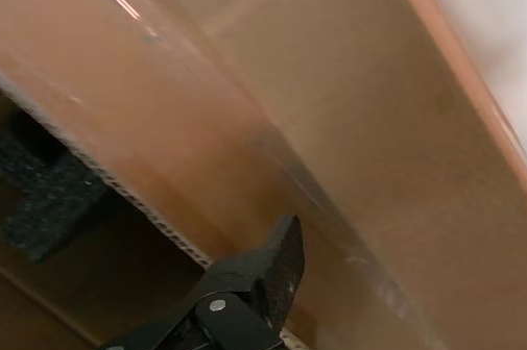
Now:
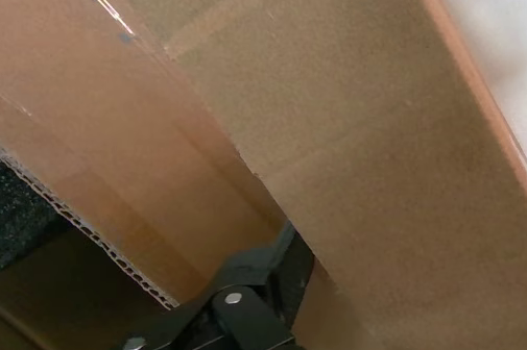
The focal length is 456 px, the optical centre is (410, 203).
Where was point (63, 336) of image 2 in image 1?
[96, 322]
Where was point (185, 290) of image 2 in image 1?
[217, 249]
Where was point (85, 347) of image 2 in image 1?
[116, 331]
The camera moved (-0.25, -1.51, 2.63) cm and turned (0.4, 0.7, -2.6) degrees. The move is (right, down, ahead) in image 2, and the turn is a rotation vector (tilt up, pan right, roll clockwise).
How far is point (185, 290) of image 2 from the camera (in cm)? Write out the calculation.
Same point in image 1: (217, 249)
Lens distortion: small
Without the rotation = (217, 249) rotated by (-0.4, -0.7, 2.6) degrees = (208, 243)
Disparity in y = 243 - 290 = -47 px
Pixels from centre = 243 - 203 = 40 px
Depth = (focal length · move down - pixels from centre · move ahead) / disparity = (456 · (-1.51) - 40 · 2.63) / (-47) = (-688.56 - 105.2) / (-47) = -793.76 / (-47) = 16.9 cm
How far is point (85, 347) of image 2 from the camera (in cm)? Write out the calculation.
Same point in image 1: (116, 331)
Lens distortion: small
Without the rotation = (116, 331) rotated by (-0.4, -0.7, 2.6) degrees = (102, 322)
Disparity in y = 322 - 347 = -25 px
Pixels from centre = 322 - 203 = 119 px
Depth = (focal length · move down - pixels from centre · move ahead) / disparity = (456 · (-1.51) - 119 · 2.63) / (-25) = (-688.56 - 312.97) / (-25) = -1001.53 / (-25) = 40.1 cm
